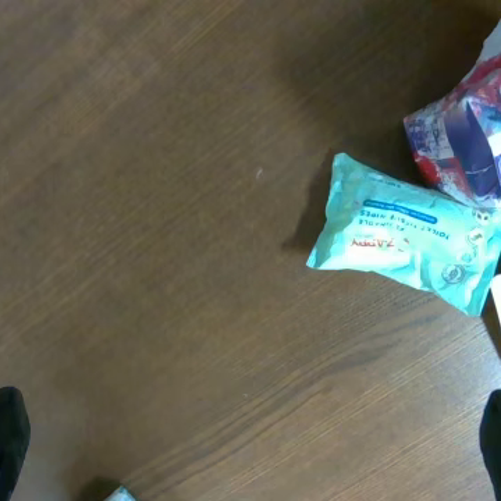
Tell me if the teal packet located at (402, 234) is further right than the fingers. yes
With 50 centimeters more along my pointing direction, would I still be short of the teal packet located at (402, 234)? no
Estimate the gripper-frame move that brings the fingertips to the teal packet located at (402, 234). right 10.2 centimeters / down 4.6 centimeters / forward 20.9 centimeters
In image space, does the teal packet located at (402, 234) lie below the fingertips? no
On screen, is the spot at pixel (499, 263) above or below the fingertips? above
